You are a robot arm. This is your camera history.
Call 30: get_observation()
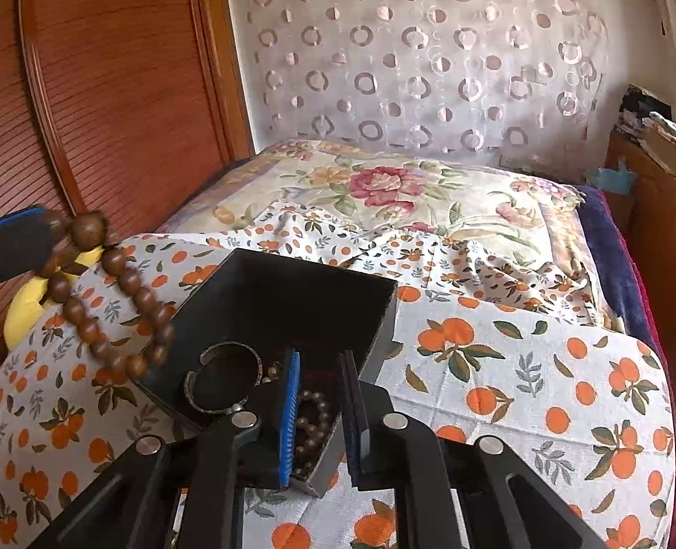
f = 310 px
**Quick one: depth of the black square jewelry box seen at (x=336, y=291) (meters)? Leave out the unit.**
0.21

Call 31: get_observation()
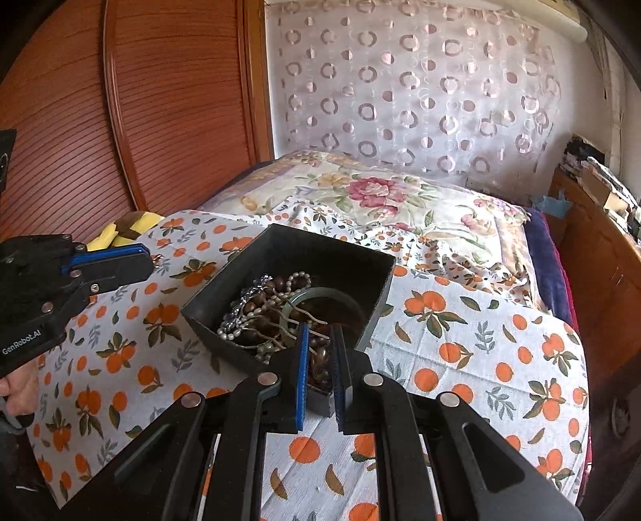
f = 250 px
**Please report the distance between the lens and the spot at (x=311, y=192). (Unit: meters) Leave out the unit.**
1.02

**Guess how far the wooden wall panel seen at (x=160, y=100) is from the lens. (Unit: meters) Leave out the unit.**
0.61

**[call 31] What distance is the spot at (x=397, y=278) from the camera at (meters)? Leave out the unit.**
0.26

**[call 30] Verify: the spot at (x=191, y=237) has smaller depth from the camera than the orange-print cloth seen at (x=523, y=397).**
No

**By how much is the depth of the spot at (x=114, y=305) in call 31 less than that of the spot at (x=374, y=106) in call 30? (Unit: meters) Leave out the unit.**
1.52

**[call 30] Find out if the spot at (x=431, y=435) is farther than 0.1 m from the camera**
No

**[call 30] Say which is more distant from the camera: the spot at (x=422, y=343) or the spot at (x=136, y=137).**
spot at (x=136, y=137)

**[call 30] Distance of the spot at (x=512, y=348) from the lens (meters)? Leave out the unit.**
0.21

